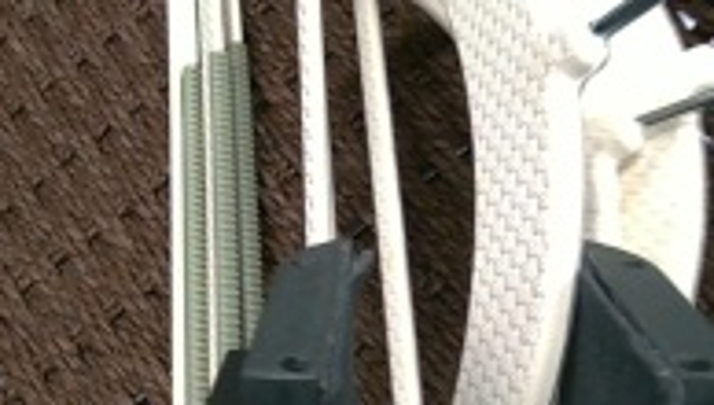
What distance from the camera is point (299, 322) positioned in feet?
0.283

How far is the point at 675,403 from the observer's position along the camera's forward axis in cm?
7.1

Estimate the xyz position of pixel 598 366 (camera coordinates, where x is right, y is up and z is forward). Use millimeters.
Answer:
(27, -18, 86)

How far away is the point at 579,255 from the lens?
0.094 metres

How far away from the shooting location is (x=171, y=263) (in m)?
0.224

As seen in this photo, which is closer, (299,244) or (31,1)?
(299,244)

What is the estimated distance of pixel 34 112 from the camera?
0.826 feet

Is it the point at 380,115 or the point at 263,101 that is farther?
the point at 263,101

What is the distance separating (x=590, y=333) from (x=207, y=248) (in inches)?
5.59

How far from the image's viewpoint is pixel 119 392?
0.212 m

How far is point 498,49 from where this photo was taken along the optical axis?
101mm

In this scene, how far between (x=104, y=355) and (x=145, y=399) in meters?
0.018

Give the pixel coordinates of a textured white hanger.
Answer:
(506, 152)

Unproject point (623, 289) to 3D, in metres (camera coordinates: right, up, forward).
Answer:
(0.030, -0.010, 0.088)

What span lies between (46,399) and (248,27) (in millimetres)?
123

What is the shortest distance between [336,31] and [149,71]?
0.059 metres

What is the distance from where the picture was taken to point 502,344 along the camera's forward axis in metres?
0.095

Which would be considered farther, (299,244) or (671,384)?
(299,244)
